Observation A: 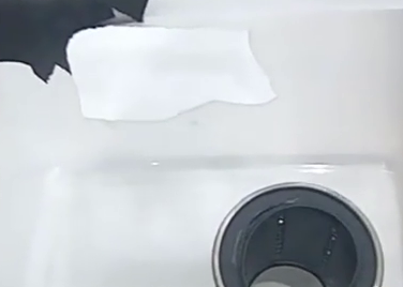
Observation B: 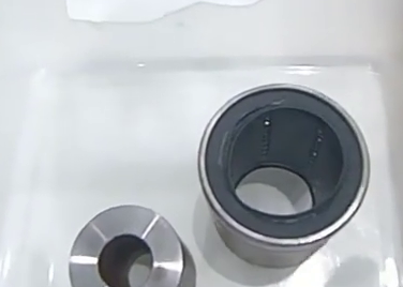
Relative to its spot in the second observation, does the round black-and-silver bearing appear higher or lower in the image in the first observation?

lower

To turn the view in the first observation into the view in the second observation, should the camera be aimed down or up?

down

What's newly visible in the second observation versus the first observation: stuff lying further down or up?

down

